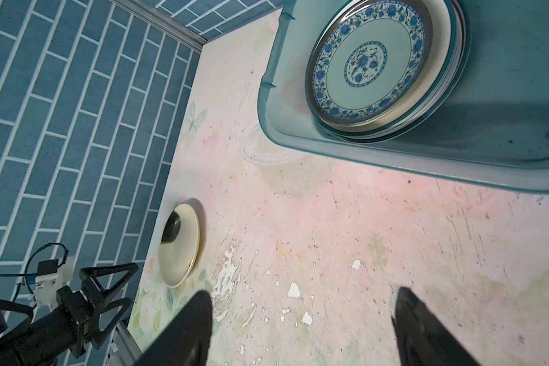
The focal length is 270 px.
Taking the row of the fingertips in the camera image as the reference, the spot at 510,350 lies below it.
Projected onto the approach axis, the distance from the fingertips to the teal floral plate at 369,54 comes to 266mm.
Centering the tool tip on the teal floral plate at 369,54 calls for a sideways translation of 86mm right.
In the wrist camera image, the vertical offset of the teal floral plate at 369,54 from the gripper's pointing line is 39mm up.
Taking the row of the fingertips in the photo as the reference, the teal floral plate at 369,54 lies above it.
